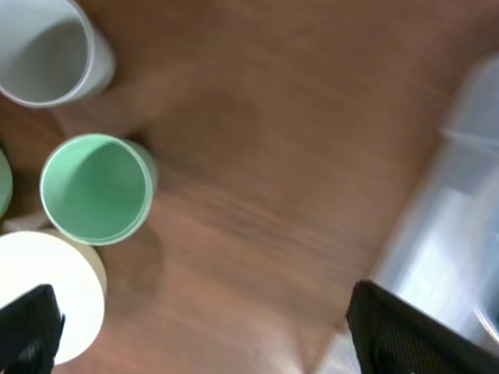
> What 3D move, in the hand's own frame, puts the fingertips on the white cup near column 46, row 55?
left by 0.140 metres / up by 0.025 metres / forward by 0.256 metres
> Q: lateral offset of the green cup near column 99, row 178 from the end effector's fingertips.
left by 0.098 metres
> Distance the end effector must still advance to draw even with the green cup near column 99, row 178?
~0.223 metres
